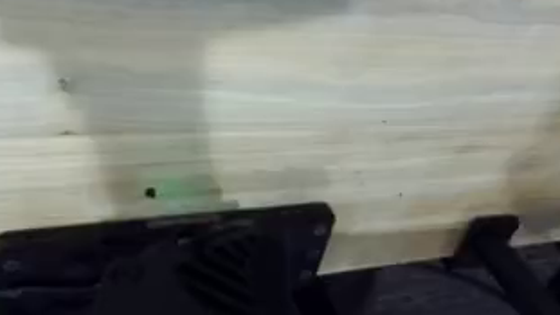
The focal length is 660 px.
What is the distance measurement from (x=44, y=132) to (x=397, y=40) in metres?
0.19

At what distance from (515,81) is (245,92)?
0.18m

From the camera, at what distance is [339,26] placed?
0.34 metres

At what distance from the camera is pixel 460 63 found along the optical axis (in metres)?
0.38

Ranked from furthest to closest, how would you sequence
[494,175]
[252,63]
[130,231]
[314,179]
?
[494,175] → [314,179] → [130,231] → [252,63]

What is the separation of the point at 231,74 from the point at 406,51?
0.10 meters

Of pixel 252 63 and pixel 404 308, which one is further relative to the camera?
pixel 404 308

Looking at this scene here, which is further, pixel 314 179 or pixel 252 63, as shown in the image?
pixel 314 179

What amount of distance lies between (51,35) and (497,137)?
290mm

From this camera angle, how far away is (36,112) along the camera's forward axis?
1.006ft

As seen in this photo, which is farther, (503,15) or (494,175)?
(494,175)

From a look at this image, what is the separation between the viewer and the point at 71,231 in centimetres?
35.4

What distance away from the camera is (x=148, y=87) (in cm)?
32.0

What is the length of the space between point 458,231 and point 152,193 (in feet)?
0.80

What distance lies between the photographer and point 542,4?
37.6 cm

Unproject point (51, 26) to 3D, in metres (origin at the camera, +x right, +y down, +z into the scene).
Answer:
(-0.097, -0.056, 0.284)

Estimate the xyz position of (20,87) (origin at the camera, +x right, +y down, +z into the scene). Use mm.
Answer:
(-116, -31, 296)

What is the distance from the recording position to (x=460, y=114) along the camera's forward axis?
41.0 cm

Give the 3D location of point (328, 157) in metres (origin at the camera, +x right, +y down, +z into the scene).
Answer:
(0.029, 0.000, 0.392)

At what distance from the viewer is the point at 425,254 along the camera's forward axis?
49.5 cm

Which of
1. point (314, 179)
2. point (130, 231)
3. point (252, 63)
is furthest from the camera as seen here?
point (314, 179)

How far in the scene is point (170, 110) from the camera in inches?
13.09

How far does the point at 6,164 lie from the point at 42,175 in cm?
1.8
